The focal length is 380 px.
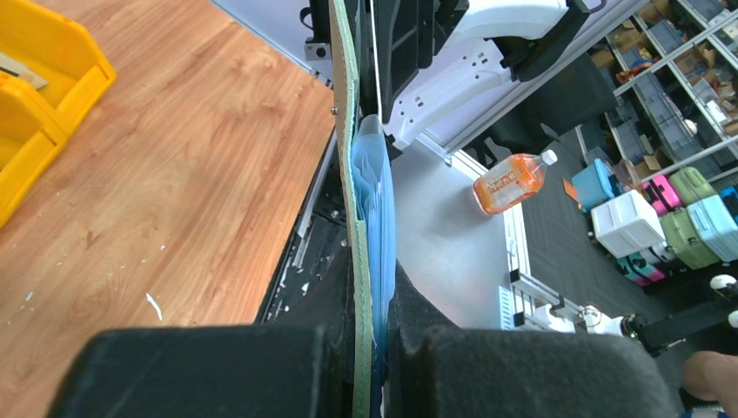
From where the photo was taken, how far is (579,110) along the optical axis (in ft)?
7.608

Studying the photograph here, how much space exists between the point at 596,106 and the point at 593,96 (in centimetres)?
7.5

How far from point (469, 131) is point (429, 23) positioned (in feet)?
2.378

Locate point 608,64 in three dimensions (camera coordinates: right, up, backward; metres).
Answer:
(3.483, 2.226, -5.553)

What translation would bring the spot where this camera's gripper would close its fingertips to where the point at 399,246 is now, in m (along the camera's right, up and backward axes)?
(0.046, -0.044, -0.549)

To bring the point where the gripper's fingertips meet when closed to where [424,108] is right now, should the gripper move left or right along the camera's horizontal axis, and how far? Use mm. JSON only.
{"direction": "right", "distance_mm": 71}

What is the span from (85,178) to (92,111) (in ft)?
0.331

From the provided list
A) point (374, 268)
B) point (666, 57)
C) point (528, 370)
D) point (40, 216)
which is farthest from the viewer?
point (666, 57)

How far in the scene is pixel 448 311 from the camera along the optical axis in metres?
0.694

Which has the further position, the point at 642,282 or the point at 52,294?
the point at 642,282

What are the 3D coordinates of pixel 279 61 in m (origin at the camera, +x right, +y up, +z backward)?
(-0.191, 0.302, -0.745)

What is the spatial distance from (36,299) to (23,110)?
0.615 feet

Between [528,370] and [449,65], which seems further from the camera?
[449,65]

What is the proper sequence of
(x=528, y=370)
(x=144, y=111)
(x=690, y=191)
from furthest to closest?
1. (x=690, y=191)
2. (x=144, y=111)
3. (x=528, y=370)

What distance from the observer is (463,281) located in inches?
30.02

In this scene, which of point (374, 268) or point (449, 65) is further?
point (449, 65)

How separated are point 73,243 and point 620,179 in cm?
488.5

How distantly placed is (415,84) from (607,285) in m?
3.622

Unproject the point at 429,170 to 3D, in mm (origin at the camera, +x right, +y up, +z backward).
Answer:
(126, 100, -884)

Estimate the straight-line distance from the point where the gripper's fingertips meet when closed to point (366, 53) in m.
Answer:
0.086

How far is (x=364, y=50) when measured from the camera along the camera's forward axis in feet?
0.517

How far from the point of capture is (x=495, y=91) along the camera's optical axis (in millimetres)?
835

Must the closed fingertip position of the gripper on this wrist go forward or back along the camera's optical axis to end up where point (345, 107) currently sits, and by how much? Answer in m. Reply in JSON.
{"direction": "back", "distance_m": 0.042}

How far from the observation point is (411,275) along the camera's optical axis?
0.682 metres

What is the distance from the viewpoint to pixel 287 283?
52.6 centimetres

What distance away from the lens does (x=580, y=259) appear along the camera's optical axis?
3328mm

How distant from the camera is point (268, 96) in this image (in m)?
0.677
